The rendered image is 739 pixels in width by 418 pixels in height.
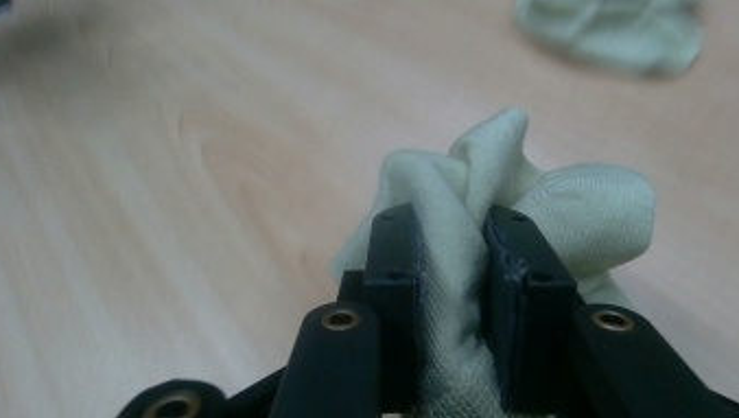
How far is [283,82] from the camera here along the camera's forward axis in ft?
0.877

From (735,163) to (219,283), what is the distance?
0.217 meters

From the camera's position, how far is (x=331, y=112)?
246 mm

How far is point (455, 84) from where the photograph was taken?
24.3 cm

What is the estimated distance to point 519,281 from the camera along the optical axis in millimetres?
72

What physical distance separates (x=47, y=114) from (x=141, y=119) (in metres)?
0.062

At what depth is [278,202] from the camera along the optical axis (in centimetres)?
21.5

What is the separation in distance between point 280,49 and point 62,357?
19.3 centimetres

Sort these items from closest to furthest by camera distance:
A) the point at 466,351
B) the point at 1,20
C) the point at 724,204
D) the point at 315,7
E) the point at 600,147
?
the point at 466,351 → the point at 724,204 → the point at 600,147 → the point at 315,7 → the point at 1,20

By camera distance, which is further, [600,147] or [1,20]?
[1,20]

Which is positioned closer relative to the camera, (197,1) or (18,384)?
(18,384)

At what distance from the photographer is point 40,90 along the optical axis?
0.301m

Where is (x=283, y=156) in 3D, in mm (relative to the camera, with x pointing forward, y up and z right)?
(233, 25, -41)

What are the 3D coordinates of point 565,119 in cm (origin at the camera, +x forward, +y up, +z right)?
(21.6, 4.2, 9.1)

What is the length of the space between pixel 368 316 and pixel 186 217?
171 millimetres

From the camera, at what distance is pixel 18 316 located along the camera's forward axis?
0.202 m

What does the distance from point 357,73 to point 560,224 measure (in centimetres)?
18.9

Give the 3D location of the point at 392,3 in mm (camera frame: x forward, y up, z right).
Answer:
(298, 127, 15)

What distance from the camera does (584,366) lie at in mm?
62

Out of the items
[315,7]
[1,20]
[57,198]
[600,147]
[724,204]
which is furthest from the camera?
[1,20]

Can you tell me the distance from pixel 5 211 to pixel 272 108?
0.137 metres

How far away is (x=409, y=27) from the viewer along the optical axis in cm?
27.9

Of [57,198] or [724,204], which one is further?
[57,198]
